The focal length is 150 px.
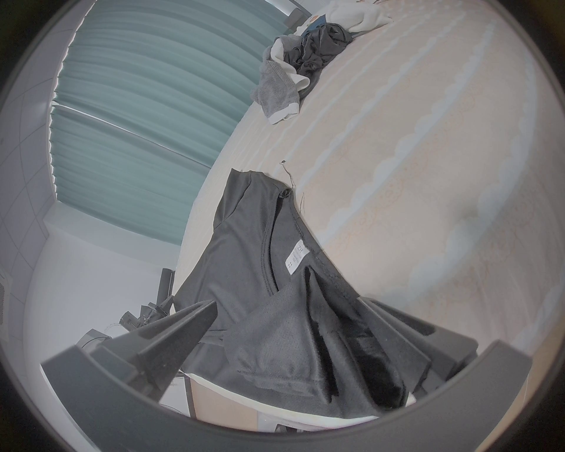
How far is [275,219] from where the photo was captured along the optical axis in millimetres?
199

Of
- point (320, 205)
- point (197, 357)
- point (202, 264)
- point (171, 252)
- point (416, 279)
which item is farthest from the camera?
point (171, 252)

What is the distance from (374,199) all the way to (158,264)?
2.83 metres

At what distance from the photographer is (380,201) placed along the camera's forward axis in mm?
103

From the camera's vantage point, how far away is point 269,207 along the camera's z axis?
211 mm

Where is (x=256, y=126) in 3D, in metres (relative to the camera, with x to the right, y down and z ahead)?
(-0.093, -0.351, 0.479)

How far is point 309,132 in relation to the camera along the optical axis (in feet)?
0.68

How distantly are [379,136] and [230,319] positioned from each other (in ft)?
0.97

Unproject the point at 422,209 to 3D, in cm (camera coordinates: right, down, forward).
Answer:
(9.0, -1.1, 7.7)

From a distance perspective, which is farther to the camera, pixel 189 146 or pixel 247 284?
pixel 189 146

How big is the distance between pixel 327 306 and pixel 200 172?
1930 mm

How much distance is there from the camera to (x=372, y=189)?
0.361ft

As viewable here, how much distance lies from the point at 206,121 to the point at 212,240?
4.833 feet

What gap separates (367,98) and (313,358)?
0.26 meters

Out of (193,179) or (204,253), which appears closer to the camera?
(204,253)

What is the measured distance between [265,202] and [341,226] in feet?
0.43

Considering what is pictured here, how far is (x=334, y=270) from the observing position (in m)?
0.11

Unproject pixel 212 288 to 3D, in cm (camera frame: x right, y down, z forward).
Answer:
(-14.9, 13.3, 29.3)

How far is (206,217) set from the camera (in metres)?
0.58

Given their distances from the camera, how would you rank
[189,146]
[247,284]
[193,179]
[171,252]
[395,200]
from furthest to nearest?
[171,252] → [193,179] → [189,146] → [247,284] → [395,200]

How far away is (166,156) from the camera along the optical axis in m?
1.35

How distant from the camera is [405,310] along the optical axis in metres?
0.07
